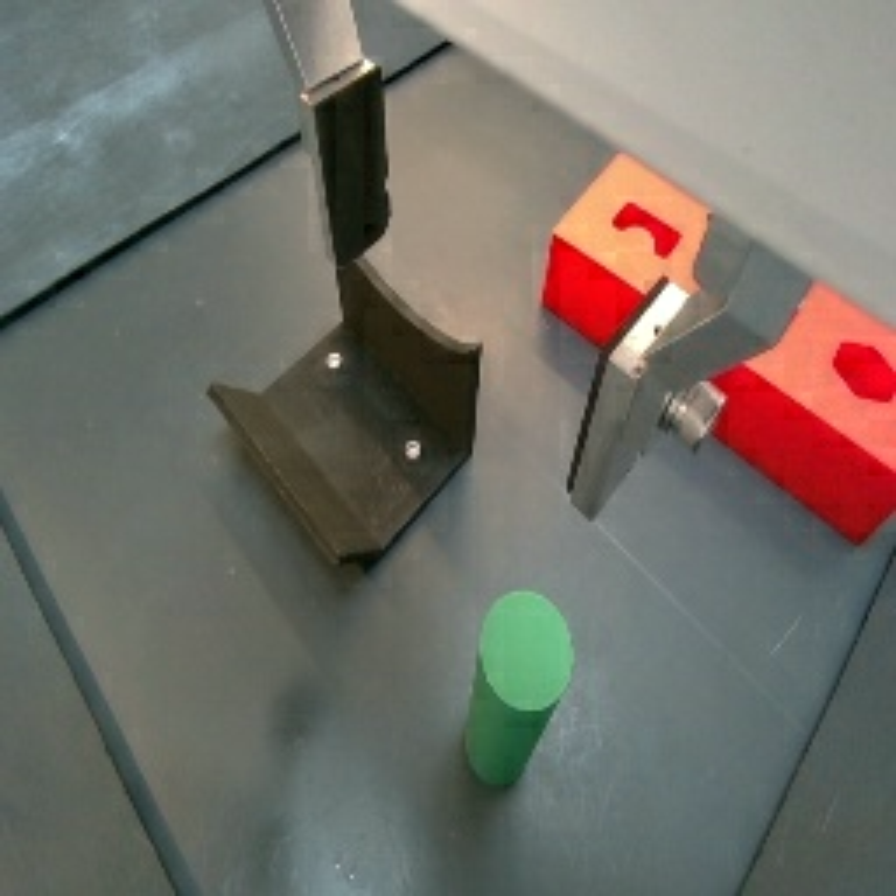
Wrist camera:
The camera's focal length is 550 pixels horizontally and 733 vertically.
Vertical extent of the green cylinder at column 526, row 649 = 9.9 centimetres.
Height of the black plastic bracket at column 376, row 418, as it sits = 6.1 centimetres.
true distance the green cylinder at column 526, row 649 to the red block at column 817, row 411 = 22.0 centimetres.
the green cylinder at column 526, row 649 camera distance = 18.9 centimetres.
